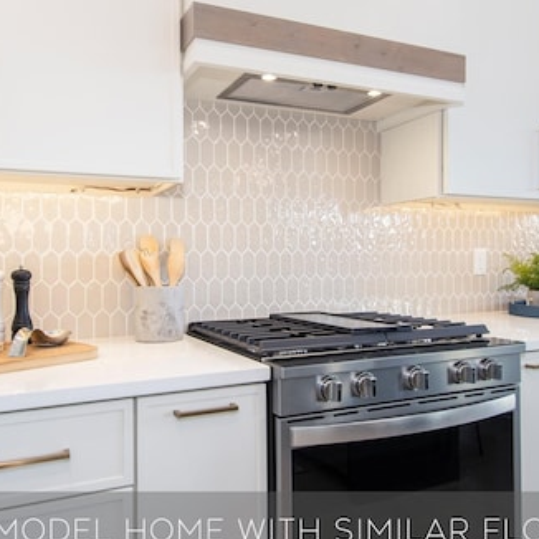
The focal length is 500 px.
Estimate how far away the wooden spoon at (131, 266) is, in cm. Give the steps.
Edge pixels: (123, 249), (143, 286)
Actual span across the line of sight ≈ 13.7 cm
Span in pixels = √((143 - 123)² + (286 - 249)²) = 42 px
Depth = focal length × actual span / span in pixels = 500 × 13.7 / 42 = 163.1 cm
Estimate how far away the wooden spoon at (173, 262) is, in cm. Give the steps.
Edge pixels: (175, 238), (175, 286)
Actual span across the line of sight ≈ 16.1 cm
Span in pixels = 286 - 238 = 48 px
Depth = focal length × actual span / span in pixels = 500 × 16.1 / 48 = 167.7 cm
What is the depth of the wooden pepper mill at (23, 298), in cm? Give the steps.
Edge pixels: (21, 267), (21, 329)
Actual span across the line of sight ≈ 18.6 cm
Span in pixels = 329 - 267 = 62 px
Depth = focal length × actual span / span in pixels = 500 × 18.6 / 62 = 150.0 cm
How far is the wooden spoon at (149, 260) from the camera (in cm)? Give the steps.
Edge pixels: (146, 235), (152, 286)
Actual span across the line of sight ≈ 17.0 cm
Span in pixels = √((152 - 146)² + (286 - 235)²) = 51 px
Depth = focal length × actual span / span in pixels = 500 × 17.0 / 51 = 166.7 cm
